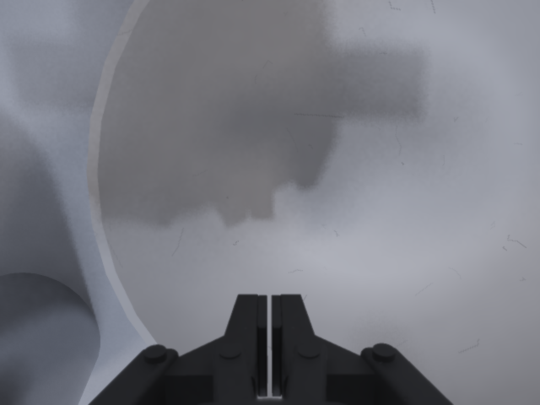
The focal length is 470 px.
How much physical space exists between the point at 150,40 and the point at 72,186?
0.231 feet

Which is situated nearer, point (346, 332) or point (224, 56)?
point (224, 56)

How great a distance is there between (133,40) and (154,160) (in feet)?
0.122

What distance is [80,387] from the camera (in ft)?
0.531

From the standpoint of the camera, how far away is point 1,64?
0.159m

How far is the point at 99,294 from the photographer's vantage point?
18.2 centimetres

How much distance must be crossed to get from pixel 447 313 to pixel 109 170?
12.7 cm

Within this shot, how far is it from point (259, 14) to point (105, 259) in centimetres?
8.5

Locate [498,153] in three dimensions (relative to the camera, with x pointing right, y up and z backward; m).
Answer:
(0.078, 0.017, -0.161)

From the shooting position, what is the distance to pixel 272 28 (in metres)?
0.145

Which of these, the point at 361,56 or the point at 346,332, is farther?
the point at 346,332

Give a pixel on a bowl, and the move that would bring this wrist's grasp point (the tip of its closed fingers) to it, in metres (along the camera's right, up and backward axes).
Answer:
(330, 177), offset (0.021, 0.042, -0.037)

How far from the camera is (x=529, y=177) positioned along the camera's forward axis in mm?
161

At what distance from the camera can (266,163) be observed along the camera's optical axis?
0.163 meters

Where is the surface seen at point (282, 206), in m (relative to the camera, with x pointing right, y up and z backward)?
(0.004, -0.001, -0.167)

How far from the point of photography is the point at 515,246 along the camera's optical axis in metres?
0.166

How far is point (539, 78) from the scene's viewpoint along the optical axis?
0.149 metres
